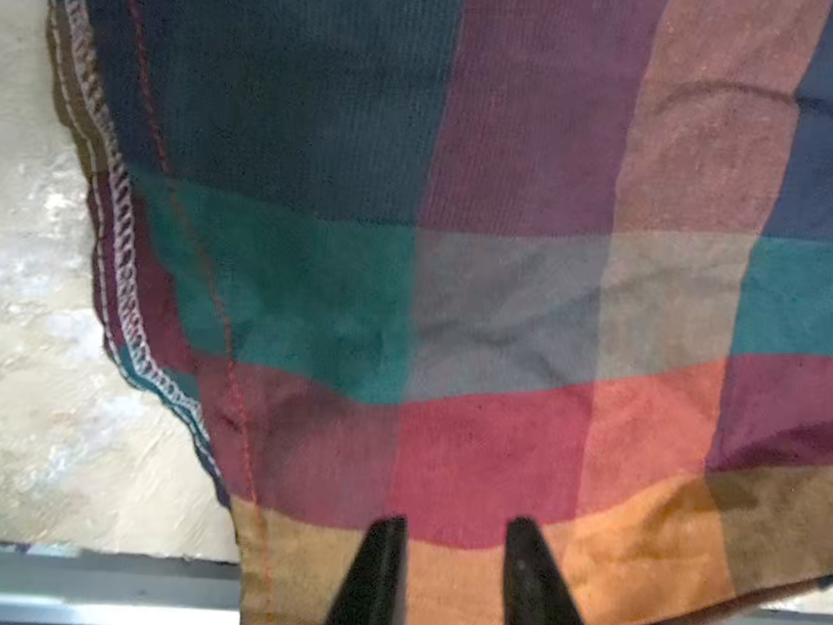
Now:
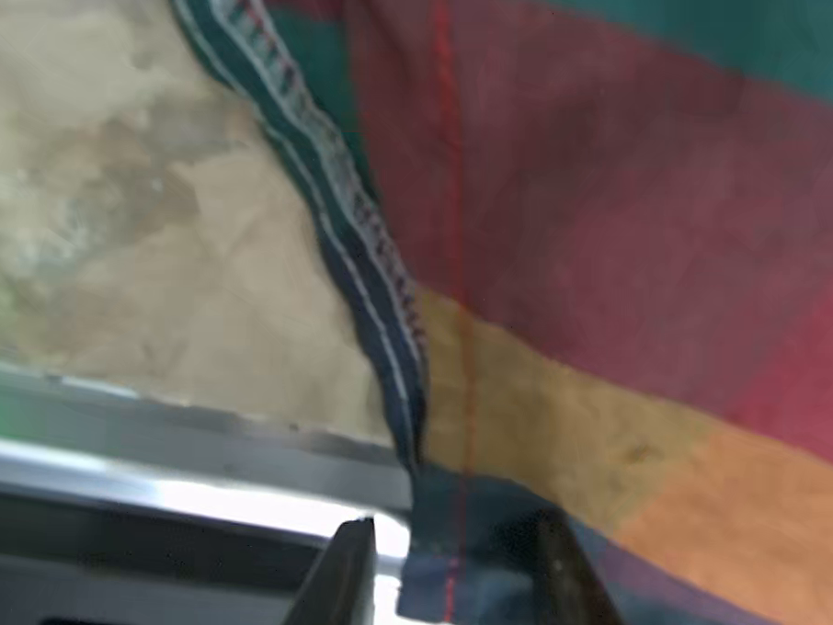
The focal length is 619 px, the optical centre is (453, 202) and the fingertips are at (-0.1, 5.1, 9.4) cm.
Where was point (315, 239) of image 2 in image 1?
[192, 447]
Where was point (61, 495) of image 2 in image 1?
out of view
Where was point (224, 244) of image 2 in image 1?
[139, 458]
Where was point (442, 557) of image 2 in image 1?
out of view
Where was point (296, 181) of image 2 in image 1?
[181, 421]
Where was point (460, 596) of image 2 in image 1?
out of view
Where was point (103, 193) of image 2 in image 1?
[75, 441]
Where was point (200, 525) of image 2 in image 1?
out of view
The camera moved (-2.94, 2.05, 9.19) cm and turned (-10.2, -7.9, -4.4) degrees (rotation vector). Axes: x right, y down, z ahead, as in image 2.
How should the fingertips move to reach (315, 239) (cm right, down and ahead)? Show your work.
Same point in image 1: (192, 447)
Lens distortion: small, but non-square pixels can throw off triangulation
Estimated depth ≈ 8.2 cm
Right of the camera = (x - centre x) * depth / focal length = (315 - 453) * 8.2 / 619 = -1.8 cm
Down from the camera = (y - centre y) * depth / focal length = (239 - 202) * 8.2 / 619 = 0.5 cm
Offset = (right, down, depth) - fingertips = (-1.8, 0.5, 8.2) - (-0.1, 5.1, 9.4) = (-1.7, -4.6, -1.2) cm
Between the fingers? no
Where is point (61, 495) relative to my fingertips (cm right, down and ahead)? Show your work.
Same point in image 1: out of view, so can't triangulate
Estimated depth ≈ 10.0 cm
Right of the camera ≈ -6.3 cm
Down from the camera ≈ 4.4 cm
Offset = (right, down, depth) - fingertips = (-6.3, 4.4, 10.0) - (-0.1, 5.1, 9.4) = (-6.2, -0.7, 0.6) cm
Between the fingers? no
